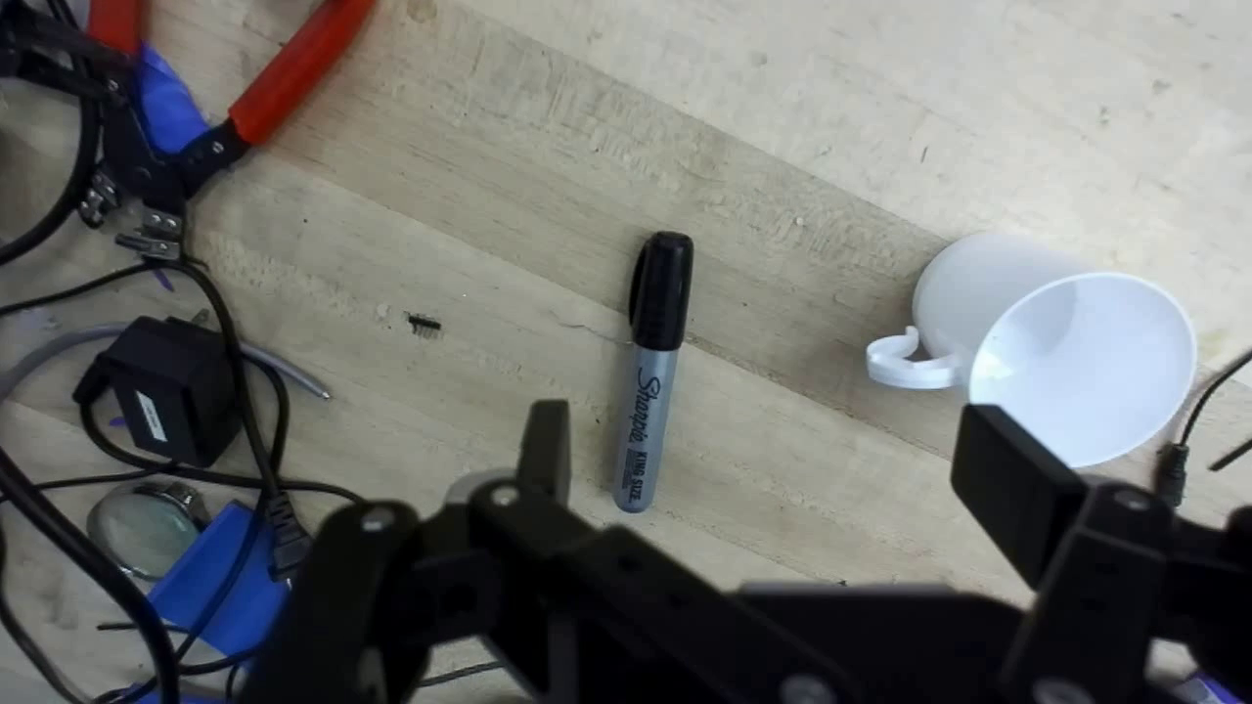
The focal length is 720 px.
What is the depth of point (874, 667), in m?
0.083
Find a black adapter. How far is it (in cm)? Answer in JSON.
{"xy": [177, 390], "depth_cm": 30.9}
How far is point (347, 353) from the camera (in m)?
0.353
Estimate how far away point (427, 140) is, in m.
0.311
